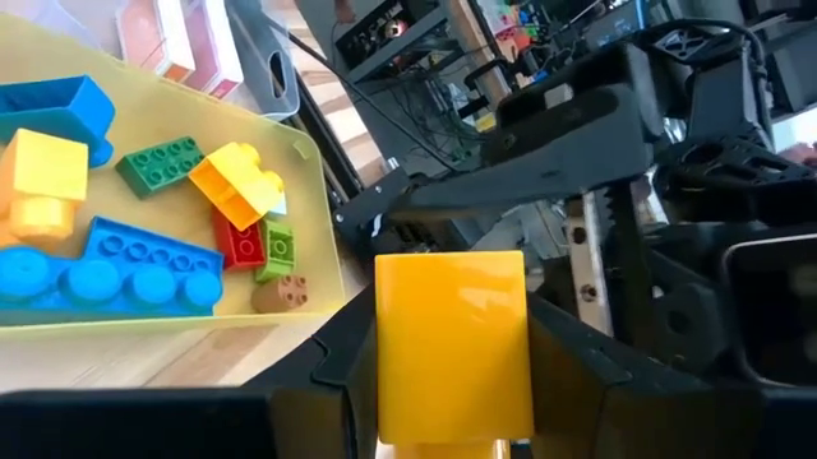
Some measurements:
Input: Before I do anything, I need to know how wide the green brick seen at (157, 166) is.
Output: About 32 mm
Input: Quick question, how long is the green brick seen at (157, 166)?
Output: About 63 mm
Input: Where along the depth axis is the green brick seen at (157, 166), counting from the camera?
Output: About 329 mm
